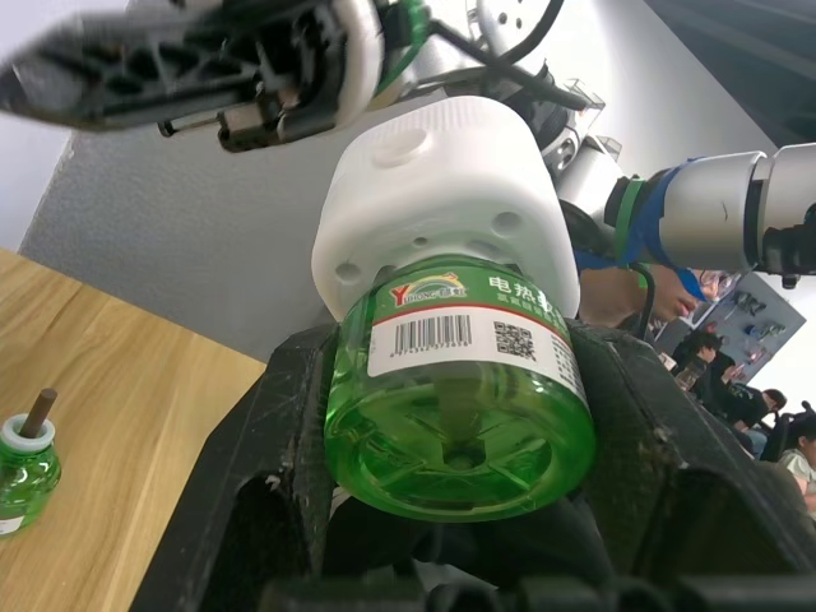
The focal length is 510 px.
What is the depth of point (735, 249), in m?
0.269
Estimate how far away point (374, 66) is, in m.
0.147
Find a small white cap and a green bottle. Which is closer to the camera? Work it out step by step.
Small white cap: at (23, 445), depth ≈ 23.4 cm
Green bottle: at (457, 420), depth ≈ 7.1 cm
Depths: 7.1 < 23.4
Closer to the camera: green bottle
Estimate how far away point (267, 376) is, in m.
0.077
